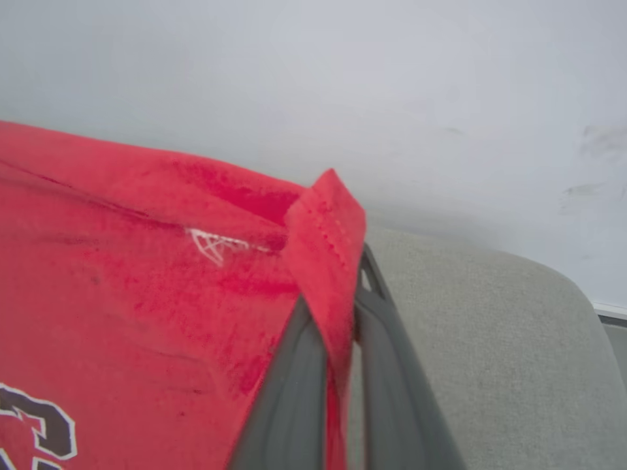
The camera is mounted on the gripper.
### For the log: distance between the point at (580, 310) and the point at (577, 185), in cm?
18.7 centimeters

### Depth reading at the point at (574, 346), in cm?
30.6 centimeters

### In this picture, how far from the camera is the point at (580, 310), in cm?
33.8 centimeters

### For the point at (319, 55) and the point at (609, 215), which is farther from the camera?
the point at (609, 215)

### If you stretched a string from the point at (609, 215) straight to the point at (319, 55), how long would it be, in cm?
48.5 centimeters

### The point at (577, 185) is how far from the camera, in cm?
41.2 centimeters

